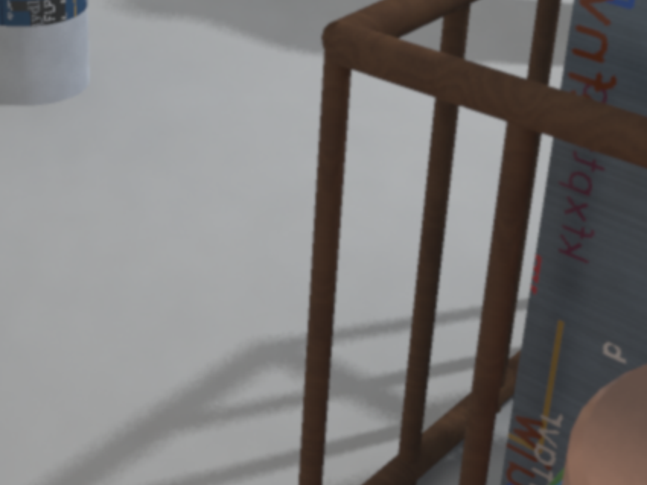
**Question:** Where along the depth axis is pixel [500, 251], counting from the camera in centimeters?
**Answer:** 31.1

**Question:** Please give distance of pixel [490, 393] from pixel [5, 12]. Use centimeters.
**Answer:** 38.8

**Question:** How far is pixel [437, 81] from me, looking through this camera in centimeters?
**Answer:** 30.1

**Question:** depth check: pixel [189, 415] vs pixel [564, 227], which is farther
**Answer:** pixel [189, 415]

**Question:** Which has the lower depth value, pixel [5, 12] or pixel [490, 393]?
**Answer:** pixel [490, 393]

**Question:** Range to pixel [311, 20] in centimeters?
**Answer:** 78.1

